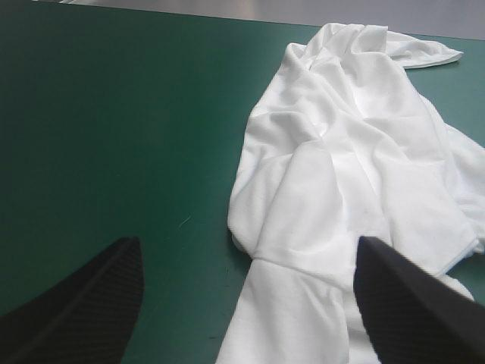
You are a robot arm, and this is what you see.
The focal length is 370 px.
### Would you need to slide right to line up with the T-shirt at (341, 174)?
yes

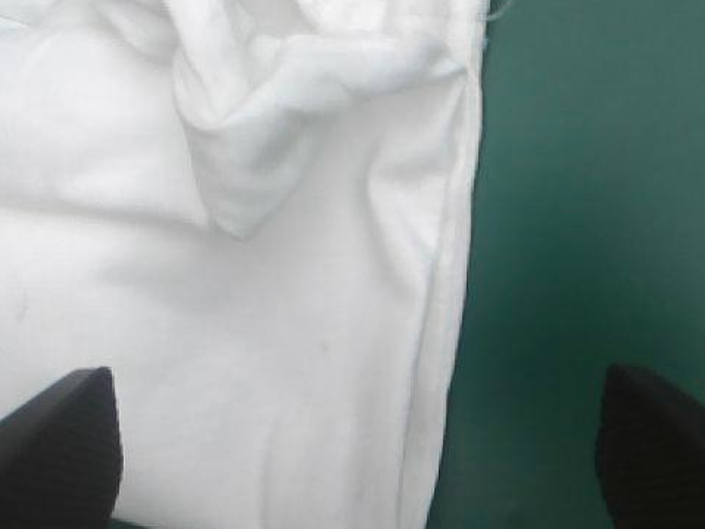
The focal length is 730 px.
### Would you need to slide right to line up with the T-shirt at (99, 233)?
no

